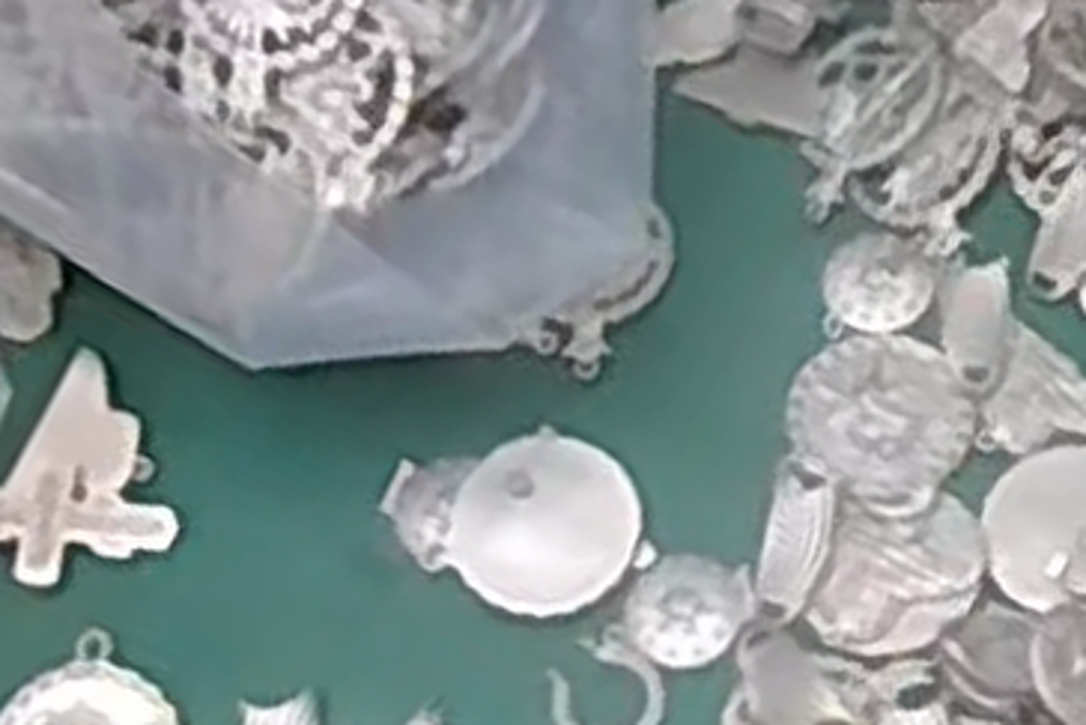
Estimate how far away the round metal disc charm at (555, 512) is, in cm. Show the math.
Edges: (444, 527), (643, 527)
Actual span: about 3.9 cm
Span in pixels = 643 - 444 = 199 px
Focal length: about 2190 px
Distance from the camera = focal length * actual span / span in pixels = 2190 * 3.9 / 199 = 42.9 cm
